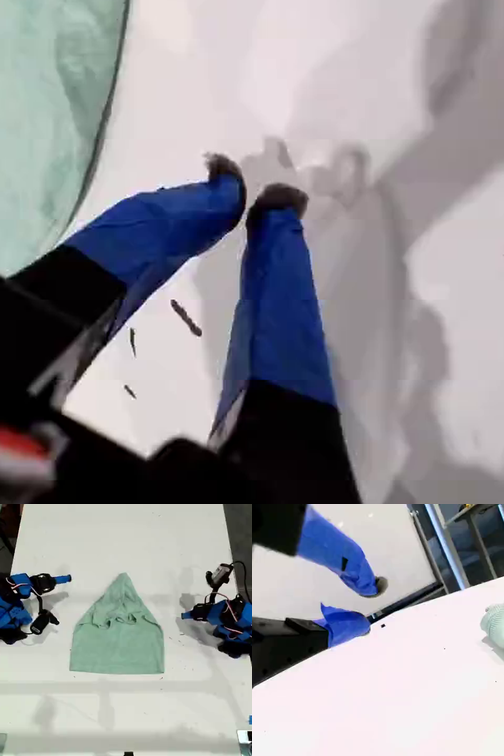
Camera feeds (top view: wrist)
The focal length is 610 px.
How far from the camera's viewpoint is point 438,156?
17.4 centimetres

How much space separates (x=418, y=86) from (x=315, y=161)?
37 millimetres

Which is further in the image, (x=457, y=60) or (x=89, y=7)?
(x=89, y=7)

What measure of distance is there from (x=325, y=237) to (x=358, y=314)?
0.026m

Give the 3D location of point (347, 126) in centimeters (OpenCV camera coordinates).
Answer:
(2.9, -3.8, 18.7)

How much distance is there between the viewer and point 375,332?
0.188 meters

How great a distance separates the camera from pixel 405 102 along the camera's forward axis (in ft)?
0.582

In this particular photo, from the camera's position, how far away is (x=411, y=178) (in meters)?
0.178

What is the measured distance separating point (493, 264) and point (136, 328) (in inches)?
5.20

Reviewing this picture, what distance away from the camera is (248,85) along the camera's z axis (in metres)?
0.202

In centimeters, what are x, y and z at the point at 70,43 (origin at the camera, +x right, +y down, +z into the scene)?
(-6.9, -8.0, 23.7)

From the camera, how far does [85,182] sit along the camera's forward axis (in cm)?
24.4

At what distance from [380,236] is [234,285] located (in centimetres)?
5.6

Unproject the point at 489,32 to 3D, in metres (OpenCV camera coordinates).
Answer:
(0.063, -0.058, 0.165)

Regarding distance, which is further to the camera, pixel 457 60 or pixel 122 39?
pixel 122 39

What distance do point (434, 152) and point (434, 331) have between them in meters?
0.051

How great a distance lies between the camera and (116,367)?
24.3 cm

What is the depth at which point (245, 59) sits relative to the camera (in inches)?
7.96

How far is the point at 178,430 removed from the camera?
0.757 ft

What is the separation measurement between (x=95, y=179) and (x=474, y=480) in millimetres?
169

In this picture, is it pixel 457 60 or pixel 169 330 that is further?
pixel 169 330
